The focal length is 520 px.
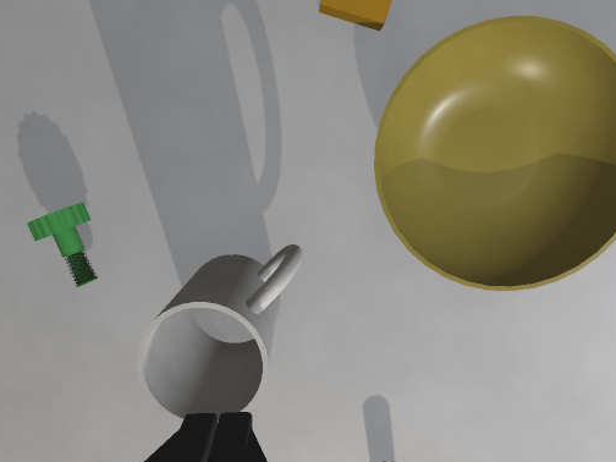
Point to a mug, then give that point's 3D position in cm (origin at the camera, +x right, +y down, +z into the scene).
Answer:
[214,341], at (-6.8, 8.0, 37.6)

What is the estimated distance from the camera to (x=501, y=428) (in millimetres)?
396

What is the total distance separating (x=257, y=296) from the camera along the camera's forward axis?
10.94 inches

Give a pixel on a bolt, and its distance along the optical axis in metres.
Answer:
(66, 238), 0.347 metres

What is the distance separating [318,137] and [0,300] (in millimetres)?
264

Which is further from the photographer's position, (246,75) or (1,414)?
(1,414)

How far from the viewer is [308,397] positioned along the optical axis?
393mm

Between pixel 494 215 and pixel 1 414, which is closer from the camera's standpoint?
pixel 494 215

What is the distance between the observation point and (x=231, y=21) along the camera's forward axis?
349 millimetres

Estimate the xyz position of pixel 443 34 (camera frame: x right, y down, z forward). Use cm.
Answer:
(9.0, -13.1, 35.0)

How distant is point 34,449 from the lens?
15.79 inches

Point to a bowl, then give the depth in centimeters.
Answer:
(512,153), 35.9 centimeters

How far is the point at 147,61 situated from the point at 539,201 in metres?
0.285

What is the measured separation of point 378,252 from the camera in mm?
375

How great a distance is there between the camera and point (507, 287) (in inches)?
13.11

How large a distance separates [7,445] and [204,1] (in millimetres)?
366

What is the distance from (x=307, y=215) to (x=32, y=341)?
0.228m

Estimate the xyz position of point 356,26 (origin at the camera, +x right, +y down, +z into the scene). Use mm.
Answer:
(32, -137, 349)

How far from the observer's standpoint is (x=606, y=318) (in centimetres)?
38.2
